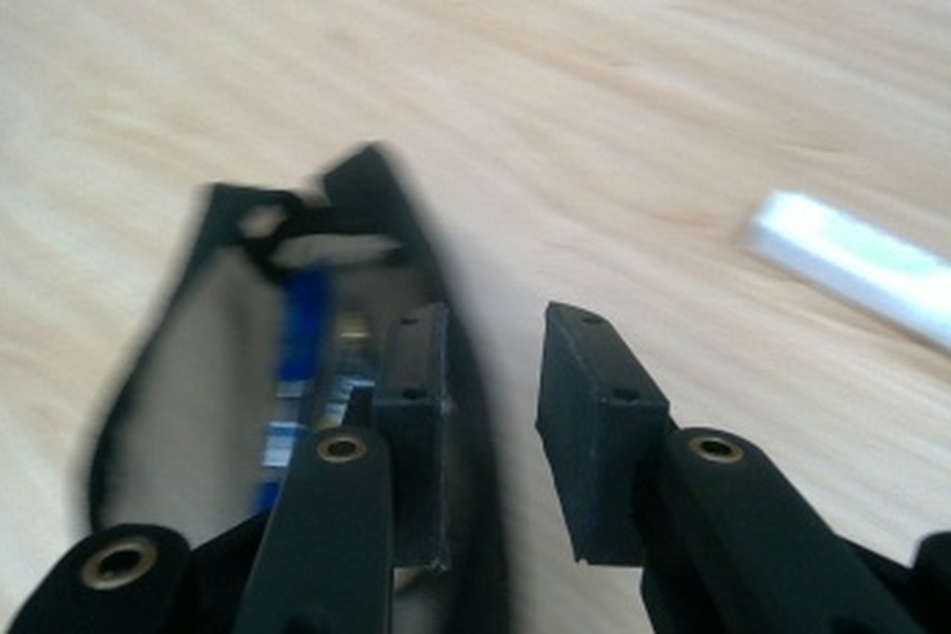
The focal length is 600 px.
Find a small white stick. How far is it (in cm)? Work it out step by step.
Position in the image: (886, 282)
Opposite edges: (877, 312), (912, 243)
Apparent size = sqrt((912 - 877)**2 + (312 - 243)**2) = 77 px
Physical size ~ 2.5 cm
Distance = focal length * physical size / apparent size = 600 * 2.5 / 77 = 19.5 cm
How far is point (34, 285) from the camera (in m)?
0.264
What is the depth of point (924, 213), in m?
0.232
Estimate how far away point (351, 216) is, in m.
0.200
